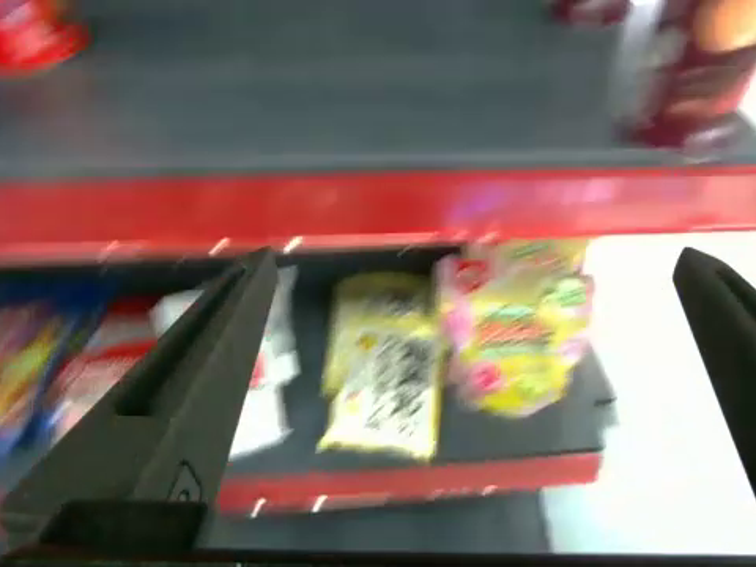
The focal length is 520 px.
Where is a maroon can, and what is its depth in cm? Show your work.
Position in the image: (712, 37)
Opposite edges: (654, 33), (747, 83)
Apparent size = √((747 - 654)² + (83 - 33)²) = 106 px
Real size ≈ 5.4 cm
Distance from the camera = focal length × real size / apparent size = 520 × 5.4 / 106 = 26.5 cm
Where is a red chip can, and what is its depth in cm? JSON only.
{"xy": [16, 37], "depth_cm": 34.2}
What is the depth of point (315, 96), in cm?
33.7
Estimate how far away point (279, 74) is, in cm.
35.8
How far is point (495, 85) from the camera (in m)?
0.349
